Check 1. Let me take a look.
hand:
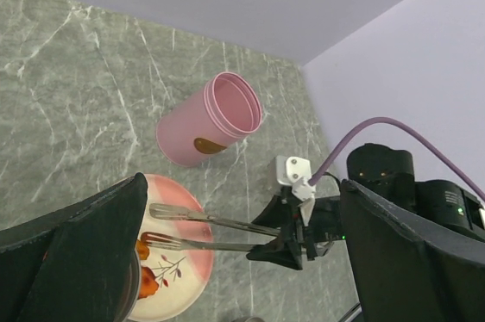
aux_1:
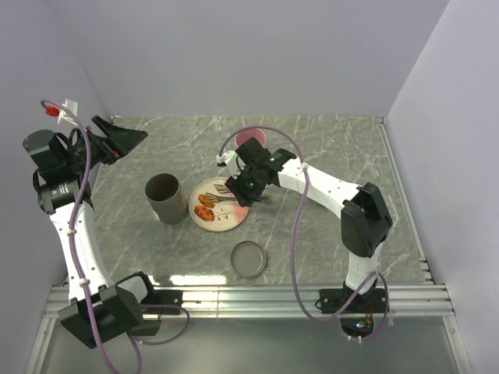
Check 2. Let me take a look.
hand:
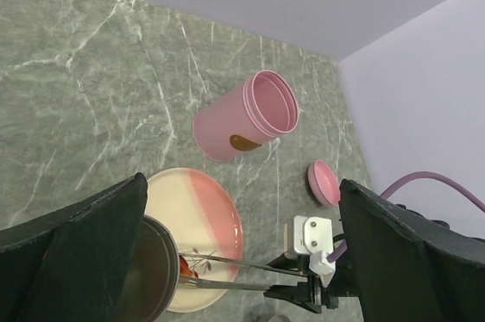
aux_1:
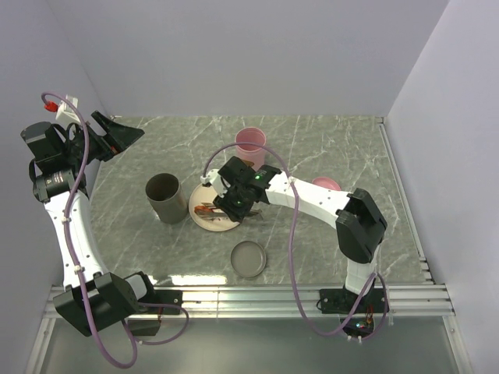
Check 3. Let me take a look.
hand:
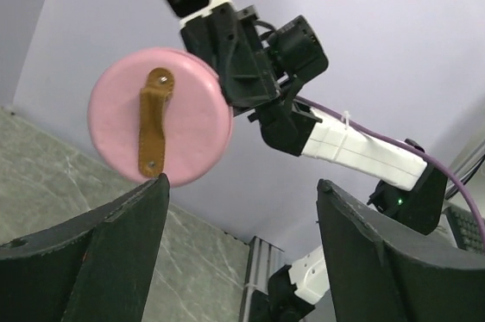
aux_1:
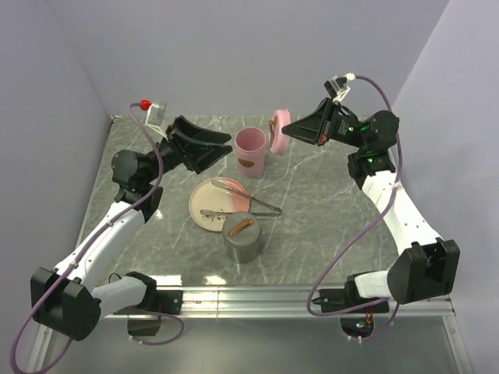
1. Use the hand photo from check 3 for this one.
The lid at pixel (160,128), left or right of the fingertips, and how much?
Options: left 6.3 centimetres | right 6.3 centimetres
left 6.3 centimetres
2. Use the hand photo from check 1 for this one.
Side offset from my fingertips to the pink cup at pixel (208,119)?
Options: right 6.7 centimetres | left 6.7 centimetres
left 6.7 centimetres
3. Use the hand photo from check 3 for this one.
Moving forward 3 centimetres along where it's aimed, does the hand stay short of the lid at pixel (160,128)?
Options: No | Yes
Yes
